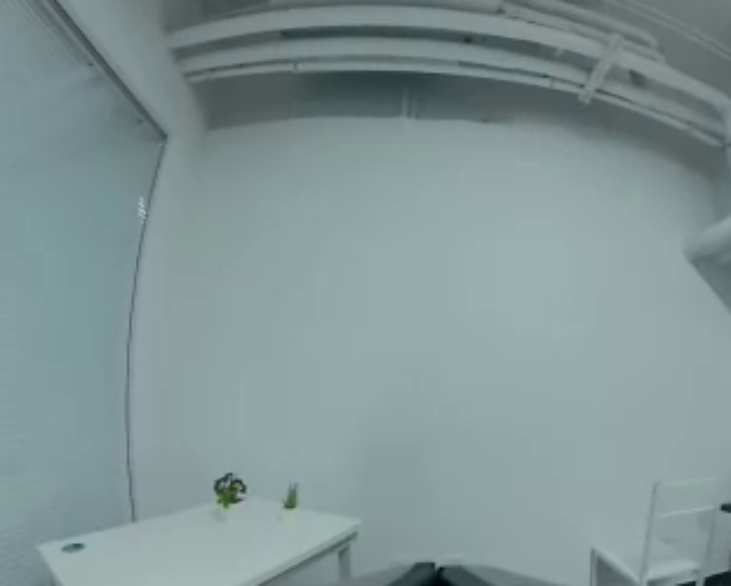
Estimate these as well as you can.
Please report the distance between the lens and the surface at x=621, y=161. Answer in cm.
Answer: 181.2
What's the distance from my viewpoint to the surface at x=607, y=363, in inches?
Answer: 57.5
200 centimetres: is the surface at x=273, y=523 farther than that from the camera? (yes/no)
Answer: no
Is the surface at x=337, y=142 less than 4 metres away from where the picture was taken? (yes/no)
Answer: yes
